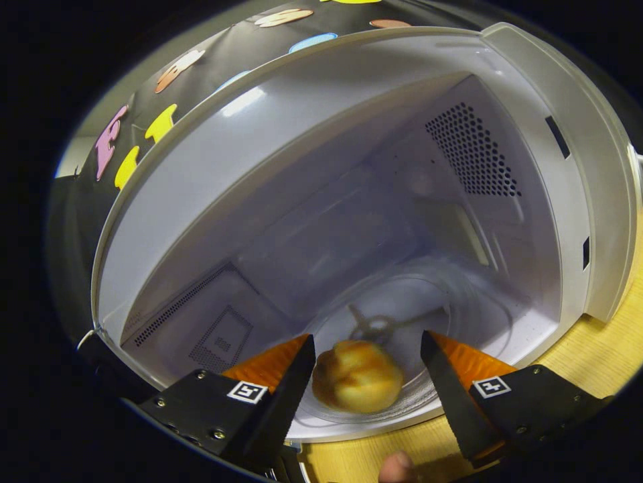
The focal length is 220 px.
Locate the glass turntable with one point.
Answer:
(461, 315)

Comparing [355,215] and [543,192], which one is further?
[355,215]

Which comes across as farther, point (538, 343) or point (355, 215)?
point (355, 215)

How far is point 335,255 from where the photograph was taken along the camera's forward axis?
1.006 ft

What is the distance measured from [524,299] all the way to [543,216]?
0.298ft

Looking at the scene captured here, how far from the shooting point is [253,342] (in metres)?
0.254

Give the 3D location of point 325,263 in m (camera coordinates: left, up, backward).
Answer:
(-0.005, -0.037, -0.312)

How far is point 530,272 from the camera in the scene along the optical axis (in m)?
0.088

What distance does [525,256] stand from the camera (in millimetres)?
88

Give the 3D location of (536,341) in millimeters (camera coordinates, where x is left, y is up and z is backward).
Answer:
(-130, -73, -72)

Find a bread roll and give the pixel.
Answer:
(356,384)

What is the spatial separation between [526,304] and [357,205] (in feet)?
0.759

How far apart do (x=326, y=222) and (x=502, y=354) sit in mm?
257

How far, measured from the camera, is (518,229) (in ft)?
0.274

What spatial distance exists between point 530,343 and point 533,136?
5.44 inches

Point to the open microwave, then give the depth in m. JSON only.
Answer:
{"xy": [535, 201], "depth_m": 0.061}

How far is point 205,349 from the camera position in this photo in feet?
0.596

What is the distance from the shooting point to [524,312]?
0.319 ft

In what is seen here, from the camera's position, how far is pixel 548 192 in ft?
0.168
